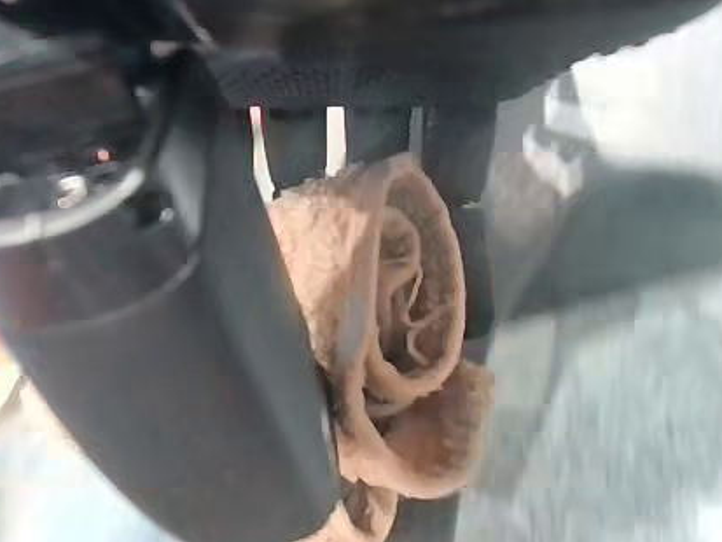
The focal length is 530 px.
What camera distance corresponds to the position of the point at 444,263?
11.5cm

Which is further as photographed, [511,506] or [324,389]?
[511,506]

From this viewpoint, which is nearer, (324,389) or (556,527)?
(324,389)

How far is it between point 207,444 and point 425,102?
2.40 inches

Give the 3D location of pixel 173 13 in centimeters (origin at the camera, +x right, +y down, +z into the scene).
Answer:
(-2.1, -2.9, 5.8)

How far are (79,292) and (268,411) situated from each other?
0.102 ft

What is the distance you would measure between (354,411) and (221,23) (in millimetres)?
65

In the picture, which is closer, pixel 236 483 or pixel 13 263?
pixel 13 263

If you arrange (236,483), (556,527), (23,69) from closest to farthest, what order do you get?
1. (23,69)
2. (236,483)
3. (556,527)

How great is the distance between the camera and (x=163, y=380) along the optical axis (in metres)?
0.065

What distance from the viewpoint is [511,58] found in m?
0.070

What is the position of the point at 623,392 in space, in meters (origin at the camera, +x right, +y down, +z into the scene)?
(0.059, 0.028, 0.127)

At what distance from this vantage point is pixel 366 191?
10.0 centimetres

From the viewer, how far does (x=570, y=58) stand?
0.069m

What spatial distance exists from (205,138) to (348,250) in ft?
0.128

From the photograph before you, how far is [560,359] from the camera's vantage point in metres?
0.137

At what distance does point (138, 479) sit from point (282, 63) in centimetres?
6.4

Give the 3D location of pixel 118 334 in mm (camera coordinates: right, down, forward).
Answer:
(-28, 7, 60)

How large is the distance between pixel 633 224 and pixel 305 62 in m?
0.100

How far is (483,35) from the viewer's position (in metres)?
0.065

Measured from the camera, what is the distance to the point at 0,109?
0.053 m

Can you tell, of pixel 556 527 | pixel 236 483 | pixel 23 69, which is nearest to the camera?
pixel 23 69

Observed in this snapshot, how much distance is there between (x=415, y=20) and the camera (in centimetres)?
6.2
